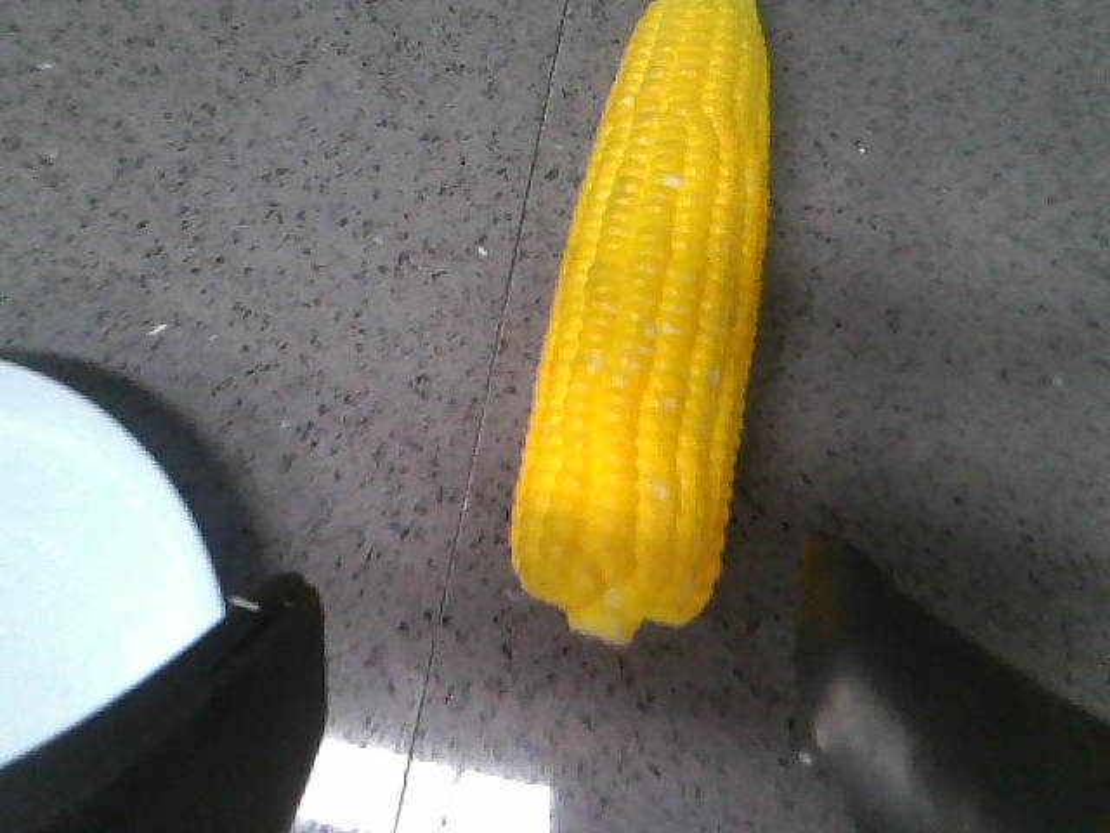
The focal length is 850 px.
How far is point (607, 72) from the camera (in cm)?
25.2
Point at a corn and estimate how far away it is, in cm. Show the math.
Location: (637, 412)
Opposite edges: (553, 302), (756, 333)
Span in the image = sqrt((756 - 553)^2 + (333 - 302)^2) = 205 px
Physical span: about 4.8 cm
Distance = focal length * physical span / span in the image = 850 * 4.8 / 205 = 19.9 cm
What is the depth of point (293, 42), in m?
0.258
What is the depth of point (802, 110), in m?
0.246
